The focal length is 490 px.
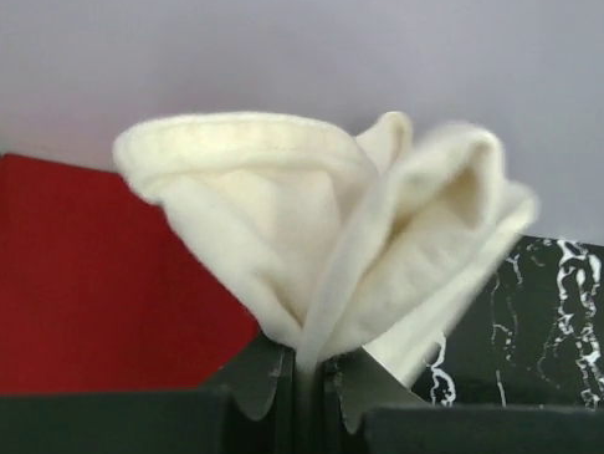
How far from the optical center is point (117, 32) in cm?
29.3

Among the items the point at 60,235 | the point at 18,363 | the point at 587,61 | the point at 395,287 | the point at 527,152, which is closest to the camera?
the point at 395,287

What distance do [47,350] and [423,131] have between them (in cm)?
32.9

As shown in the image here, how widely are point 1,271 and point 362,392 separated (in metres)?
0.412

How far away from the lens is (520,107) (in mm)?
299

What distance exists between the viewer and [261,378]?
3.40 inches

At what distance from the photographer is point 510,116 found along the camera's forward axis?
0.308 meters

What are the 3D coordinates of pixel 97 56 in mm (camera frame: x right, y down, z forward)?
(-128, -107, 314)

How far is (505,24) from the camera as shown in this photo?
24.7 cm

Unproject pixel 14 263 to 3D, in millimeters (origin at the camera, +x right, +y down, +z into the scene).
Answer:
(-239, 30, 406)

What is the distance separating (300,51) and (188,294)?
0.216 metres

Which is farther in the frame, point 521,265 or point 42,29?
point 521,265

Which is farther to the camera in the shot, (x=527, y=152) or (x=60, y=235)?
(x=60, y=235)

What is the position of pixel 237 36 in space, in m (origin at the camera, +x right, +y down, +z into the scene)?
(-0.036, -0.108, 0.282)

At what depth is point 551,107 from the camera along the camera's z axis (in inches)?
11.63

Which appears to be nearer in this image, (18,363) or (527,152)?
(527,152)

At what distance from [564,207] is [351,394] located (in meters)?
0.385

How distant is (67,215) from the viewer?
42.6cm

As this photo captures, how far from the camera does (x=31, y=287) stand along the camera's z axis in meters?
0.399

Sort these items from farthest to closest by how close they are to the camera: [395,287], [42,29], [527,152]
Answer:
[527,152]
[42,29]
[395,287]

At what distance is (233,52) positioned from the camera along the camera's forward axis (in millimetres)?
294

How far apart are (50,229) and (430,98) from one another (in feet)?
1.077
